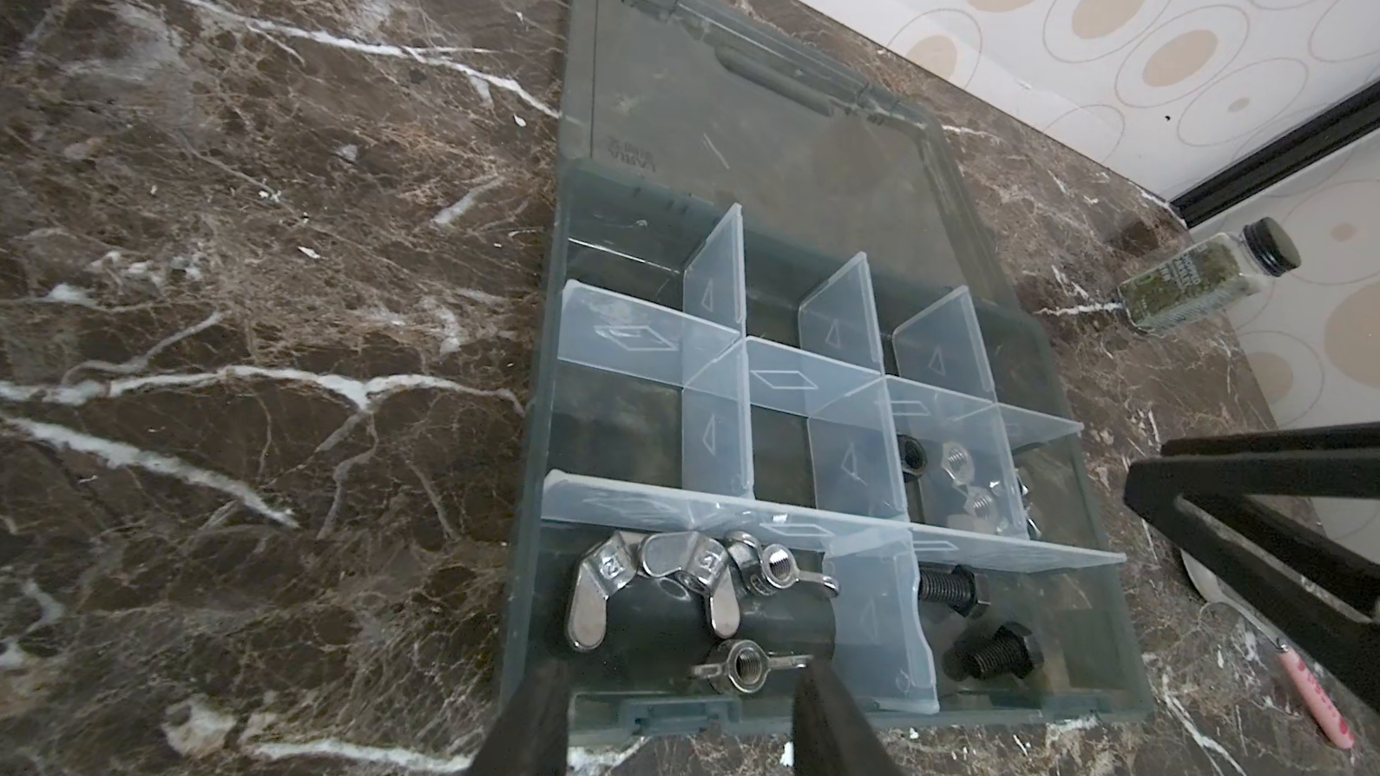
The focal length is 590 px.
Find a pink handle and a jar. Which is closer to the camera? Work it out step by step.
Pink handle: at (1324, 711), depth ≈ 39.9 cm
Jar: at (1226, 270), depth ≈ 45.7 cm
Compare the depths: 39.9 < 45.7
Closer: pink handle
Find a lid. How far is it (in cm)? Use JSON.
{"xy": [1267, 238], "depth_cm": 43.8}
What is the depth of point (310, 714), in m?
0.177
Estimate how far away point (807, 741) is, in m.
0.086
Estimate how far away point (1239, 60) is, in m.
0.574
